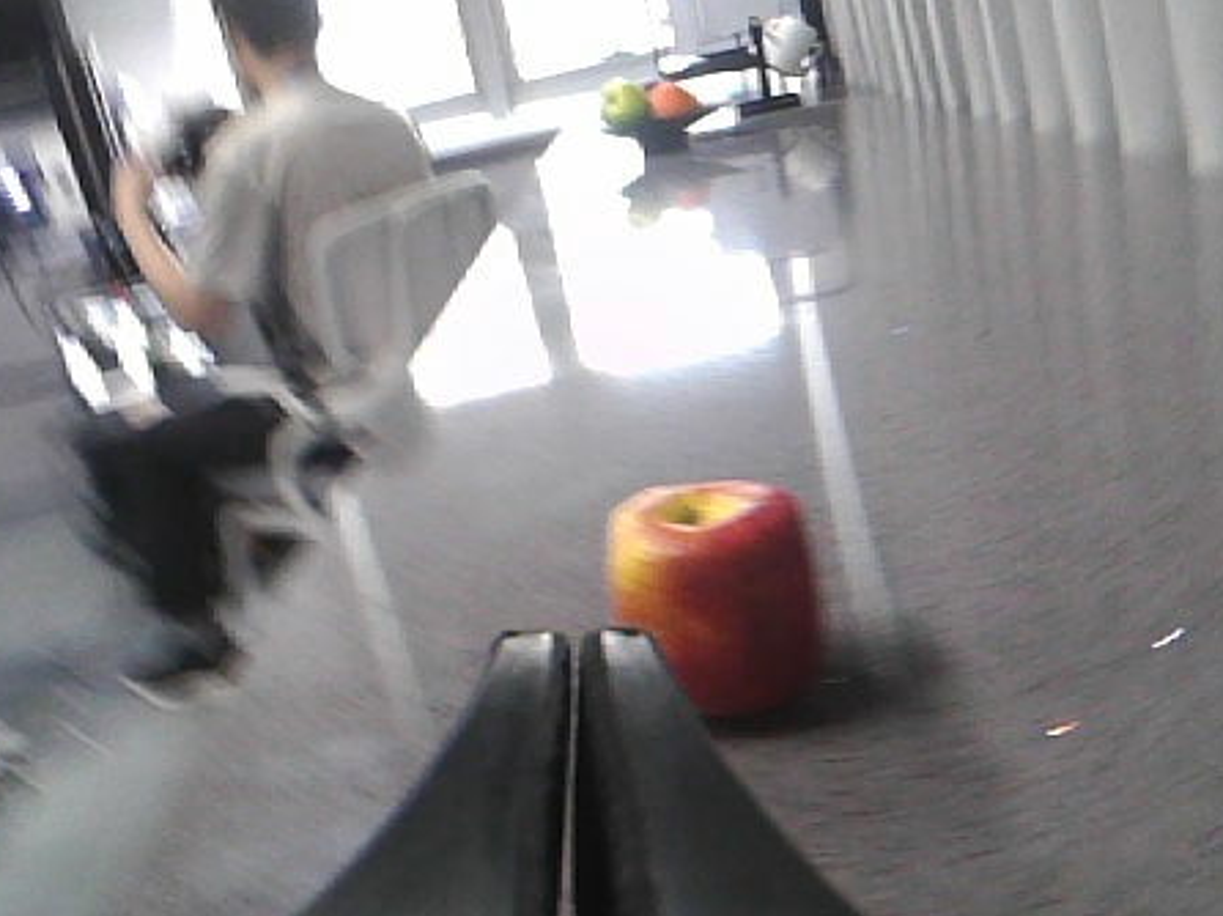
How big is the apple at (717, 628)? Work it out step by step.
Real span ≈ 7.2 cm
Opposite edges: (700, 484), (727, 713)
Span in pixels = √((727 - 700)² + (713 - 484)²) = 231 px
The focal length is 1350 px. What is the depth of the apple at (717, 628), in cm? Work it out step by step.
Depth = focal length × real span / span in pixels = 1350 × 7.2 / 231 = 42.1 cm
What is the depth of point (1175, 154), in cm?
120.1
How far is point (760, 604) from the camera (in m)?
0.39
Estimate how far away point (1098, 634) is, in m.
0.42
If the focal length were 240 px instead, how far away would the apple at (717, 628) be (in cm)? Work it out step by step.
Depth = focal length × real span / span in pixels = 240 × 7.2 / 231 = 7.5 cm
